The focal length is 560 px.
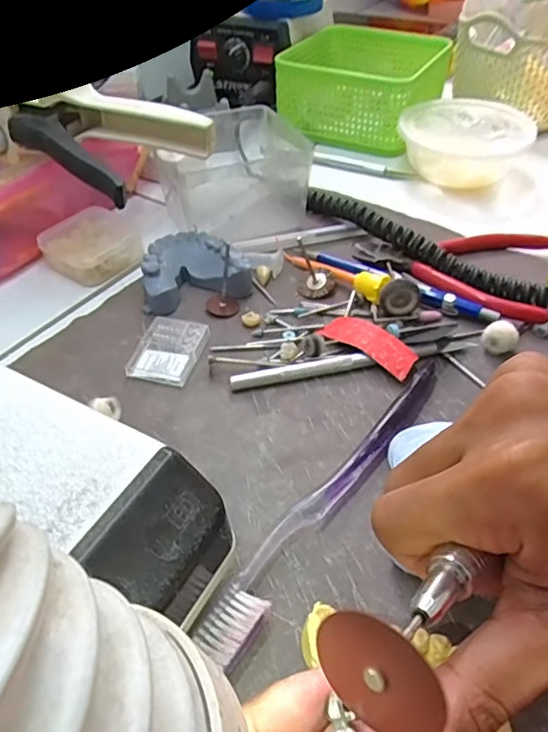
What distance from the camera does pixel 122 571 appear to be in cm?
16.8

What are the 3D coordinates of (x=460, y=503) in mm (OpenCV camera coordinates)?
(49, 36, 148)

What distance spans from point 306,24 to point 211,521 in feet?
1.69

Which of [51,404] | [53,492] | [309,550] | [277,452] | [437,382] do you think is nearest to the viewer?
[53,492]

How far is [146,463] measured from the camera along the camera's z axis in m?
0.19

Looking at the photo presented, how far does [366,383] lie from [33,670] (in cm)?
25.3

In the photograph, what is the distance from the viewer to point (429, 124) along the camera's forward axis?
0.45 meters

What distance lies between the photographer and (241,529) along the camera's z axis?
243mm

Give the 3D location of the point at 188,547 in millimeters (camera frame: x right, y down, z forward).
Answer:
(-28, 59, 183)

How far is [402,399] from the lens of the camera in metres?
0.28

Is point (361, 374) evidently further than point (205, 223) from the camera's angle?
No

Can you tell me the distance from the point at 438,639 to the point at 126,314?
0.825 feet

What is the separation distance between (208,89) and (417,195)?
246 millimetres

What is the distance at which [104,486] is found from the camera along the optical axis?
0.18 metres

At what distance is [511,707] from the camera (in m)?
0.14

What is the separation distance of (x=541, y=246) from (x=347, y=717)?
1.148 feet

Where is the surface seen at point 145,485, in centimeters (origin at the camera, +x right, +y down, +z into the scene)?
(-4.1, 3.8, 18.1)

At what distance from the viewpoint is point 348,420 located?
0.936 ft

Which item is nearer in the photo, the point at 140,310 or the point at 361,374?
the point at 361,374

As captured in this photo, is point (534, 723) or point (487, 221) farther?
point (487, 221)

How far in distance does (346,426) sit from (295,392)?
1.33 inches

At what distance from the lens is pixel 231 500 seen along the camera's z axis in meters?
0.25

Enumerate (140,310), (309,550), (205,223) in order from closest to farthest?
(309,550), (140,310), (205,223)
